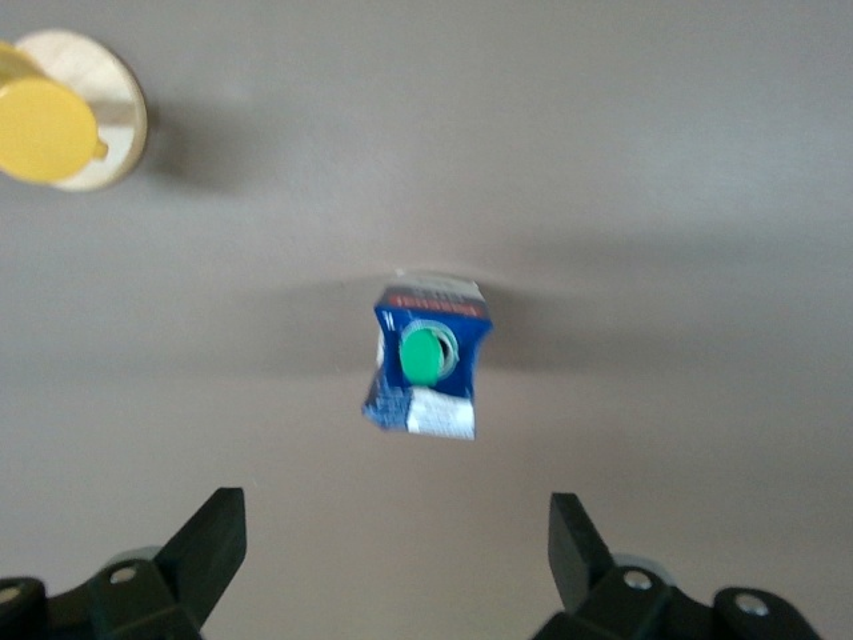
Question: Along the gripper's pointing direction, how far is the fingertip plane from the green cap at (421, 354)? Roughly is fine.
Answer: 13 cm.

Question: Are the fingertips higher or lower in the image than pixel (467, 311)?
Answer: Lower.

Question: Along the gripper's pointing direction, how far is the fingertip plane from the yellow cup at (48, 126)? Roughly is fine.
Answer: 18 cm.

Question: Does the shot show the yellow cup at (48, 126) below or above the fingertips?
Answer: Above.

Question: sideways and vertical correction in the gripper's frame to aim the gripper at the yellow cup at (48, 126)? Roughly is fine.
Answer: Left by 23 cm, up by 17 cm.

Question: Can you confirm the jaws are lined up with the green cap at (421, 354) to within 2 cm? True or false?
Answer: False.

